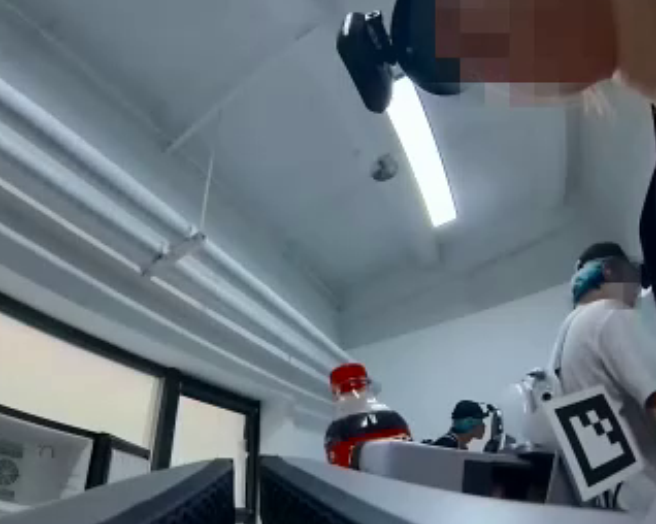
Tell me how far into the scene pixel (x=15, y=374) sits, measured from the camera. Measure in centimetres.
88.0 cm
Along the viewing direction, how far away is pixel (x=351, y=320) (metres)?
3.548 m
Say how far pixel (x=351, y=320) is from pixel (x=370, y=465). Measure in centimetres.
344.3 cm
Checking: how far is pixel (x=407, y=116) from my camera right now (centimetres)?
174.6 cm
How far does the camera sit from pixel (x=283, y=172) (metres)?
2.433 m
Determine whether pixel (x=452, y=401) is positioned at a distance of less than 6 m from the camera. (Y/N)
Y
